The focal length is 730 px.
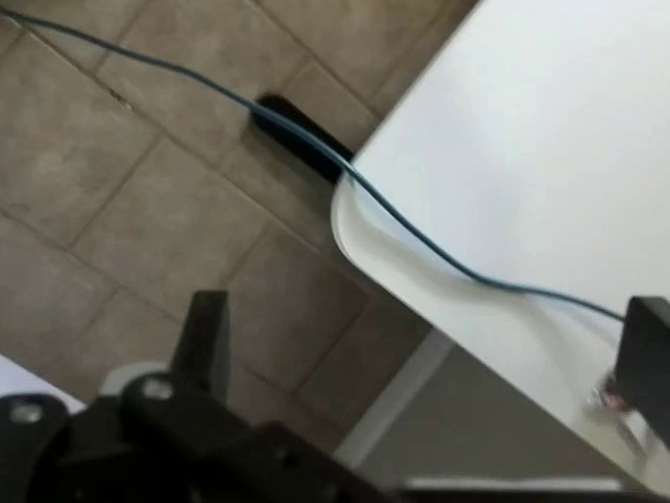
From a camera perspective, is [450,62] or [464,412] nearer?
[450,62]

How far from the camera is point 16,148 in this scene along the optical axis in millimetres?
1318

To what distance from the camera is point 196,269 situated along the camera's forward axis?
1539 mm

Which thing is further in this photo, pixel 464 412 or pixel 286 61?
pixel 464 412

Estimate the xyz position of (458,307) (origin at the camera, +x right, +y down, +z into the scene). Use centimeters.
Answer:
(14.6, 6.7, 88.7)

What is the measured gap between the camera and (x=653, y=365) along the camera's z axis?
151 mm

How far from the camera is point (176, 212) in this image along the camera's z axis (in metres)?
1.48

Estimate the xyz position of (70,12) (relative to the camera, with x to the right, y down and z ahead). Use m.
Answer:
(-0.476, -0.430, 1.281)

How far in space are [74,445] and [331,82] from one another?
144.9 centimetres

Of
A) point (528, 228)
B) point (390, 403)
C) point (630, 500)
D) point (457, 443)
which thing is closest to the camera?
point (630, 500)

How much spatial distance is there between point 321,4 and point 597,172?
0.75 m

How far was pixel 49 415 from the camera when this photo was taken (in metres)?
0.10

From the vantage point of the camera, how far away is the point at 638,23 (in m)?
0.86

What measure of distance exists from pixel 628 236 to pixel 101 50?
3.112 ft

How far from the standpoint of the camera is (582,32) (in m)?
0.84

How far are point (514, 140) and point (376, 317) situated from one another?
3.126 ft

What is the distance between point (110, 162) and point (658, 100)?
957 mm

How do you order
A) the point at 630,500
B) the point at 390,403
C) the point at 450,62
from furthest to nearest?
the point at 390,403
the point at 450,62
the point at 630,500

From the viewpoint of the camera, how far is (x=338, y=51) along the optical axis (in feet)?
4.89

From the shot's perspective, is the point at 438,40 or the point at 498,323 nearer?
the point at 498,323

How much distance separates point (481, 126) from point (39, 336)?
1.05m

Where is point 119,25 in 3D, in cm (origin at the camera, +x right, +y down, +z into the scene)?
(-39.7, -41.7, 132.0)

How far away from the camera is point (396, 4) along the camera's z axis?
150.3 centimetres
